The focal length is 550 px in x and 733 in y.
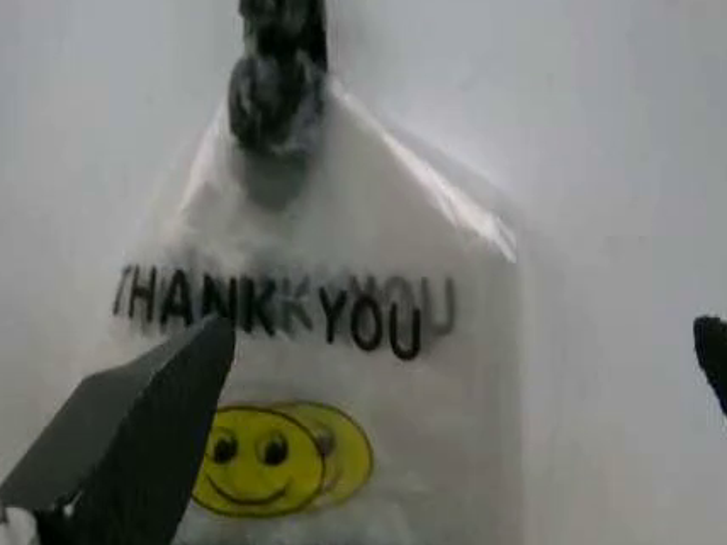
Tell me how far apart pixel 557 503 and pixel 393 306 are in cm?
14.9

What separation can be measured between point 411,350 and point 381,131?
0.368ft

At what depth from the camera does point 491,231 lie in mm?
337

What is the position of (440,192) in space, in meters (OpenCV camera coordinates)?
(0.050, -0.038, 0.352)

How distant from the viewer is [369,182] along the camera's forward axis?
1.228 feet

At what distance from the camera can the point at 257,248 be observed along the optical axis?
0.395 metres

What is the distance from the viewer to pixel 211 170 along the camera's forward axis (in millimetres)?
399

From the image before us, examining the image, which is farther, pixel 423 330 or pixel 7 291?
pixel 7 291

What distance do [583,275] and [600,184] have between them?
45mm

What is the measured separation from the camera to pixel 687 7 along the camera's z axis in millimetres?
325

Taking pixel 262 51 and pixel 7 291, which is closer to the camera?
pixel 262 51

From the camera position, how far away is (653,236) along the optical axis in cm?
33.4

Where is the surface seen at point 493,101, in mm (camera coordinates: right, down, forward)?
(86, -84, 364)

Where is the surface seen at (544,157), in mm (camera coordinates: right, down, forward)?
(118, -56, 354)

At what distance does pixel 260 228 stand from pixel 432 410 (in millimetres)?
152

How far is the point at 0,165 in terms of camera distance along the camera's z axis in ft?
1.655

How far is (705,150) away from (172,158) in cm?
37.6

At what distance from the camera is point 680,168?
1.075ft

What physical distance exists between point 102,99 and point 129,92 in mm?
27

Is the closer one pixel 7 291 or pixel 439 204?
pixel 439 204

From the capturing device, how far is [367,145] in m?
0.376
